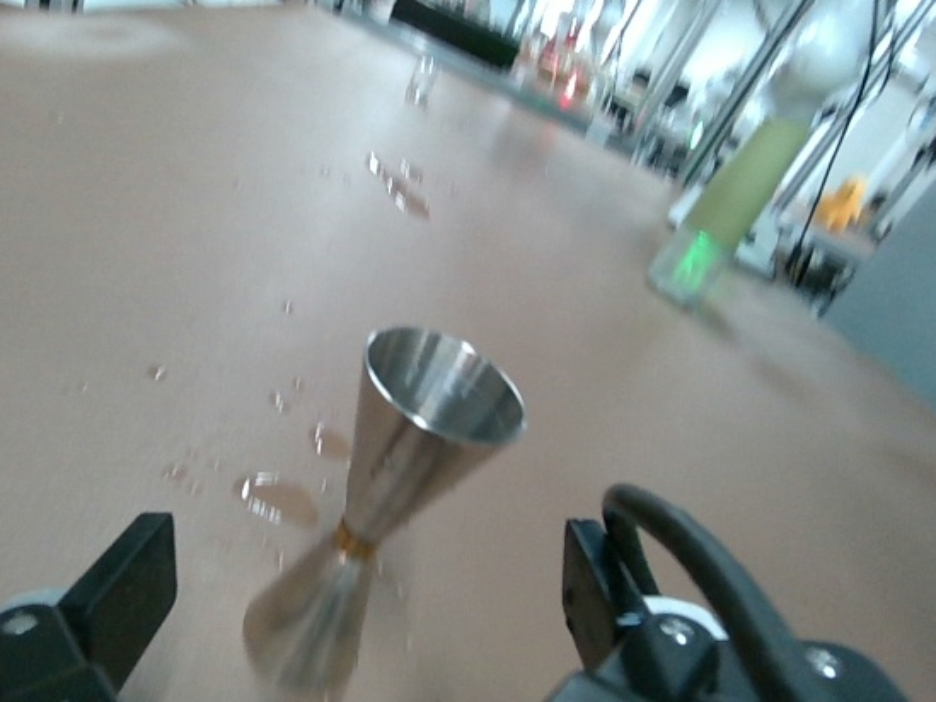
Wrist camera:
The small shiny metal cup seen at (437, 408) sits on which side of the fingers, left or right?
right

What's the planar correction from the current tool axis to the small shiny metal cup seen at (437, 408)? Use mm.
right: 18 / up: 29

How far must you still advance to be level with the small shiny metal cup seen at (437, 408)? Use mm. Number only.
30

